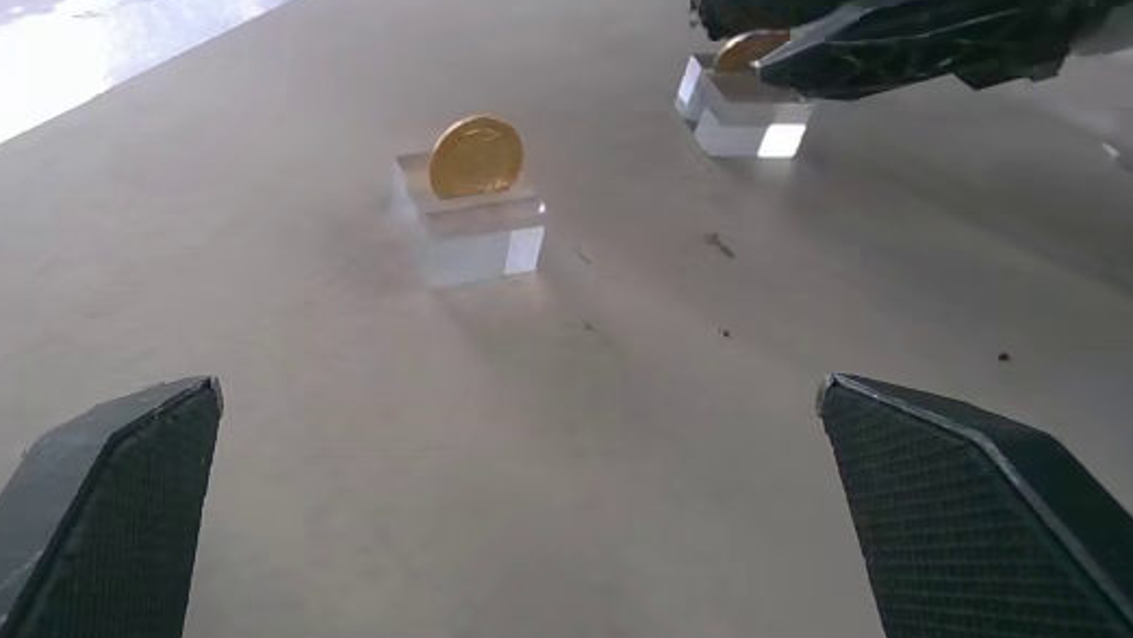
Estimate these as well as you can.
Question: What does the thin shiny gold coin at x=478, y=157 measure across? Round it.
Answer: 2 cm.

